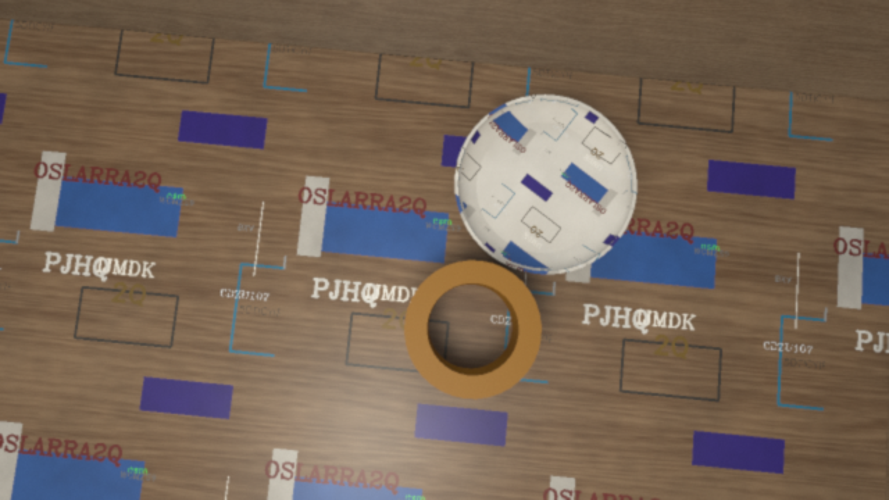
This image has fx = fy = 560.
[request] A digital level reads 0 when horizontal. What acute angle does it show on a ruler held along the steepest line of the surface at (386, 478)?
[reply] 0°
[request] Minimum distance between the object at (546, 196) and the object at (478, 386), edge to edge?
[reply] 0.006 meters
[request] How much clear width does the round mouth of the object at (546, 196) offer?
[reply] 0.158 meters
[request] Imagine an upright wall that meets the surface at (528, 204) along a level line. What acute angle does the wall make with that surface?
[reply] 90°
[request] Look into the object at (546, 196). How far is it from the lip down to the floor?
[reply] 0.017 meters
